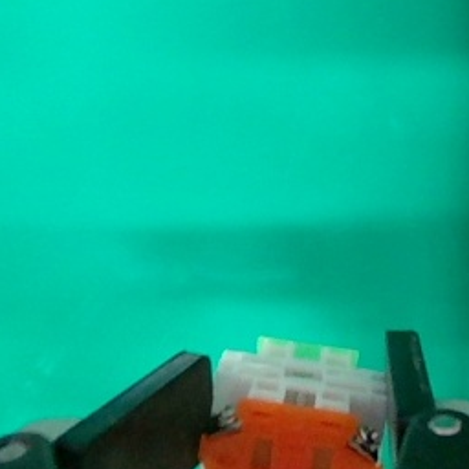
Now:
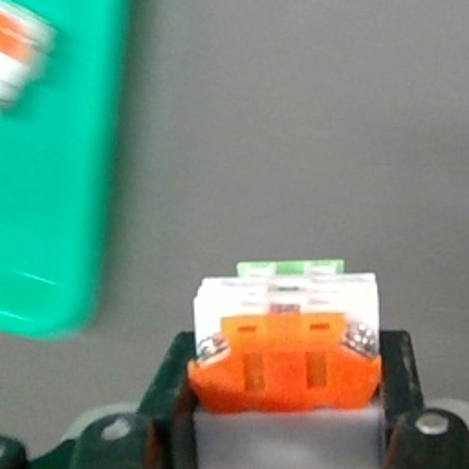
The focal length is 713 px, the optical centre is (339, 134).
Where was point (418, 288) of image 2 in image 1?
out of view
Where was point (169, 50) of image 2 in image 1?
out of view
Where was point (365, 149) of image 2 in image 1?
out of view
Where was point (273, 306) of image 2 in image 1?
moved
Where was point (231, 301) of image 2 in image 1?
moved
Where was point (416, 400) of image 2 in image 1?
on the gripper
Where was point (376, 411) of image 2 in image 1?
moved
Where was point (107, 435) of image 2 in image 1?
on the gripper
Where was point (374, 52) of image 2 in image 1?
out of view
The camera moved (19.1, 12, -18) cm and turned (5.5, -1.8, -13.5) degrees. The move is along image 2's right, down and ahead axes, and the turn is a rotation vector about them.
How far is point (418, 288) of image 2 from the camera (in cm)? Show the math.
Same point in image 1: out of view, so can't triangulate
Estimated depth ~ 41.9 cm
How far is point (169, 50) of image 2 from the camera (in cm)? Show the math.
Same point in image 1: out of view, so can't triangulate
Estimated depth ~ 40.5 cm
